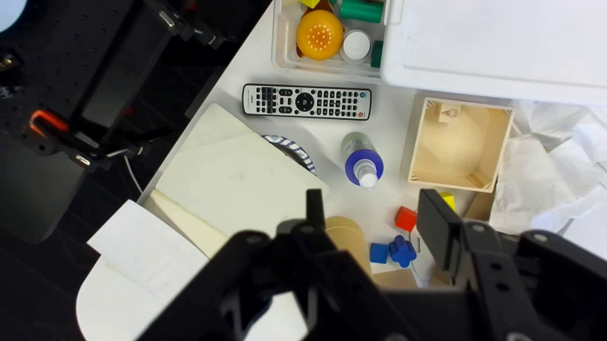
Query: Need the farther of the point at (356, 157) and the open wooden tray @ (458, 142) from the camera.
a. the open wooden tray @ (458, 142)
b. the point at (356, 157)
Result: a. the open wooden tray @ (458, 142)
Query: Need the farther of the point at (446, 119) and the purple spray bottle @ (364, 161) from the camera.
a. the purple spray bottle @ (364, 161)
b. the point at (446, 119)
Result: b. the point at (446, 119)
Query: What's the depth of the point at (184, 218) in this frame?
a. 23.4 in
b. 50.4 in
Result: a. 23.4 in
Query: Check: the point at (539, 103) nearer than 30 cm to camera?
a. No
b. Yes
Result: a. No
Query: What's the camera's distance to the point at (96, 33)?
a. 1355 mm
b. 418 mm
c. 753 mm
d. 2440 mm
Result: b. 418 mm
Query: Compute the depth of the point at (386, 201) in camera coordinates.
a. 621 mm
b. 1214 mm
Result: a. 621 mm
